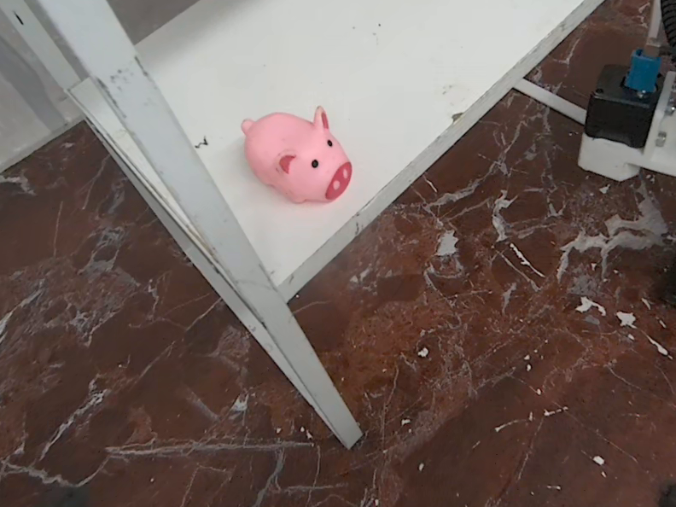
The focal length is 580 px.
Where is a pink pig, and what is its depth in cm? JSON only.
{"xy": [294, 153], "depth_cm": 22.9}
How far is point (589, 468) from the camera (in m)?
0.31
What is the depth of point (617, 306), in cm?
36.2
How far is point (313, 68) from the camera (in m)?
0.30
